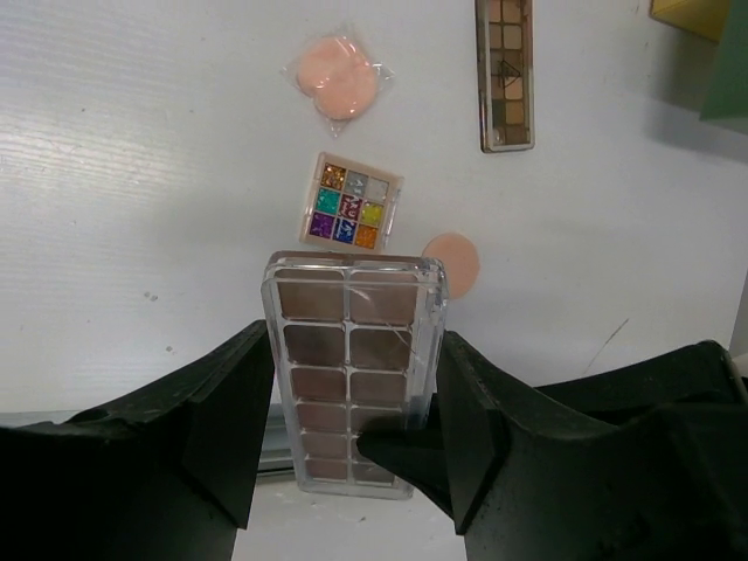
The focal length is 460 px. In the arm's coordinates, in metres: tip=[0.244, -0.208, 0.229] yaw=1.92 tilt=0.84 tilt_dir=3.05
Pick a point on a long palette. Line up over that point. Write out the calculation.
Long palette: at (352, 306)
Spot straight below the gripper: (355, 336)
Offset right in the image ~ -0.005 m
Offset up in the image ~ 0.012 m
Image right, in the arm's axes = (cos(yaw), sin(yaw)) = (cos(1.92), sin(1.92)) = (-0.342, 0.940)
Image up, in the arm's axes = (-sin(yaw), cos(yaw)) = (-0.940, -0.342)
Move = offset right * image right + offset up * image up = -0.005 * (-0.342, 0.940) + 0.012 * (-0.940, -0.342) = (-0.010, -0.009) m
New position = tip + move = (0.244, -0.208) + (-0.010, -0.009) = (0.234, -0.217) m
Length of the move = sqrt((-0.010)**2 + (-0.009)**2) = 0.013 m
Lined up to begin with (within 0.02 m)? 0.013 < 0.02, so yes
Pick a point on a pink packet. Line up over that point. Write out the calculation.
Pink packet: at (337, 76)
Spot straight below the gripper: (355, 336)
Offset right in the image ~ 0.069 m, after correcting for the viewing angle (in raw pixels, the point is left of the landing spot)
Offset up in the image ~ 0.140 m
Image right, in the arm's axes = (cos(yaw), sin(yaw)) = (cos(1.92), sin(1.92)) = (-0.342, 0.940)
Image up, in the arm's axes = (-sin(yaw), cos(yaw)) = (-0.940, -0.342)
Move = offset right * image right + offset up * image up = 0.069 * (-0.342, 0.940) + 0.140 * (-0.940, -0.342) = (-0.155, 0.017) m
New position = tip + move = (0.244, -0.208) + (-0.155, 0.017) = (0.089, -0.191) m
Length of the move = sqrt((-0.155)**2 + 0.017**2) = 0.156 m
Lined up to begin with (within 0.02 m)? 0.156 >= 0.02, so no
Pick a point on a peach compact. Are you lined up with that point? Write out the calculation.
Peach compact: at (455, 263)
Spot straight below the gripper: (355, 336)
Offset right in the image ~ 0.185 m
Offset up in the image ~ -0.003 m
Image right, in the arm's axes = (cos(yaw), sin(yaw)) = (cos(1.92), sin(1.92)) = (-0.342, 0.940)
Image up, in the arm's axes = (-sin(yaw), cos(yaw)) = (-0.940, -0.342)
Move = offset right * image right + offset up * image up = 0.185 * (-0.342, 0.940) + (-0.003) * (-0.940, -0.342) = (-0.060, 0.175) m
New position = tip + move = (0.244, -0.208) + (-0.060, 0.175) = (0.184, -0.033) m
Length of the move = sqrt((-0.060)**2 + 0.175**2) = 0.185 m
Lined up (within 0.02 m)? 0.185 >= 0.02, so no
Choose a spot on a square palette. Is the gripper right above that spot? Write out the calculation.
Square palette: at (348, 202)
Spot straight below the gripper: (355, 336)
Offset right in the image ~ 0.082 m
Offset up in the image ~ 0.049 m
Image right, in the arm's axes = (cos(yaw), sin(yaw)) = (cos(1.92), sin(1.92)) = (-0.342, 0.940)
Image up, in the arm's axes = (-sin(yaw), cos(yaw)) = (-0.940, -0.342)
Move = offset right * image right + offset up * image up = 0.082 * (-0.342, 0.940) + 0.049 * (-0.940, -0.342) = (-0.074, 0.060) m
New position = tip + move = (0.244, -0.208) + (-0.074, 0.060) = (0.170, -0.148) m
Length of the move = sqrt((-0.074)**2 + 0.060**2) = 0.095 m
Lined up (within 0.02 m)? 0.095 >= 0.02, so no
